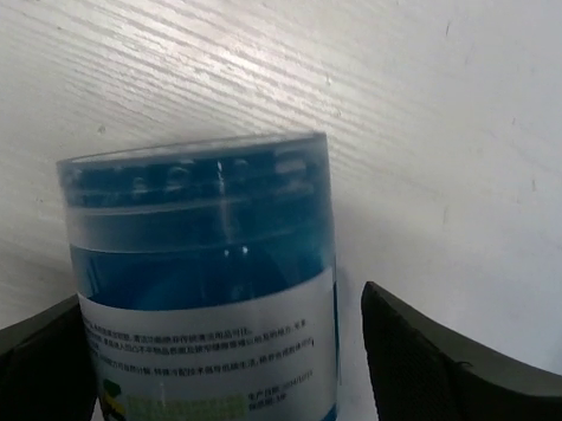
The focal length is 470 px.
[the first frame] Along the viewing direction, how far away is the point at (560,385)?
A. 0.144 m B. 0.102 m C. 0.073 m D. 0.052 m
C.
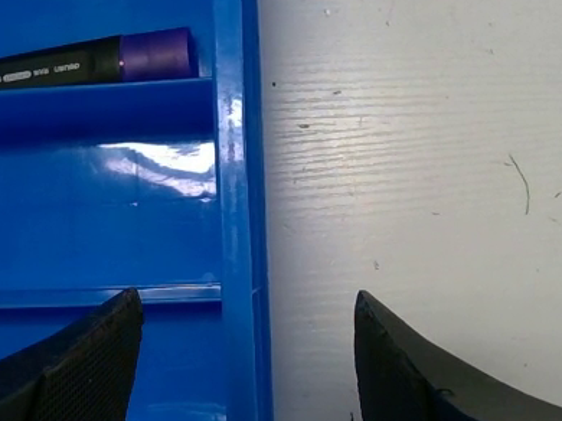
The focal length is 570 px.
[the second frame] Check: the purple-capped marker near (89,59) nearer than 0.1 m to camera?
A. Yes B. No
B.
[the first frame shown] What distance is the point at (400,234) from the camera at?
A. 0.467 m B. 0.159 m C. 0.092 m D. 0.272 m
B.
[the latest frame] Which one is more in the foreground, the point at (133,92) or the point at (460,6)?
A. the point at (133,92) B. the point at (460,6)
A.
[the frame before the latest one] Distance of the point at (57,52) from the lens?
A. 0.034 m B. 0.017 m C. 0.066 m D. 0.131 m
D.
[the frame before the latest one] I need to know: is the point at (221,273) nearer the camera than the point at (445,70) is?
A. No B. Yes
B.
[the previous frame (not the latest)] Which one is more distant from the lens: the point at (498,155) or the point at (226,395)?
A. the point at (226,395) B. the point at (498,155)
B.
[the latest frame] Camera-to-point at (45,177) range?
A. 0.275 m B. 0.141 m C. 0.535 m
A.
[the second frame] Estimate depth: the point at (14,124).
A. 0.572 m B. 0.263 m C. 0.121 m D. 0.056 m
B.
